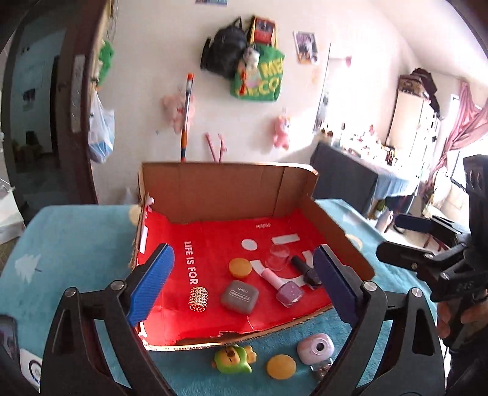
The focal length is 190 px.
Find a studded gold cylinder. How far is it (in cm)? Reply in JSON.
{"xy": [198, 298], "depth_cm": 22.0}
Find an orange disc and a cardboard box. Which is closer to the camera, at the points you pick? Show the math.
Orange disc: at (240, 267), depth ~ 28.4 cm
Cardboard box: at (333, 236), depth ~ 34.0 cm
Comparison: 28.4 < 34.0
Closer: orange disc
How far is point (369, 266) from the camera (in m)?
0.249
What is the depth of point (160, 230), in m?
0.316
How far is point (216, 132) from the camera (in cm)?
121.0
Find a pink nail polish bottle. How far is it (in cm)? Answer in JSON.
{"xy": [283, 288], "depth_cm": 26.0}
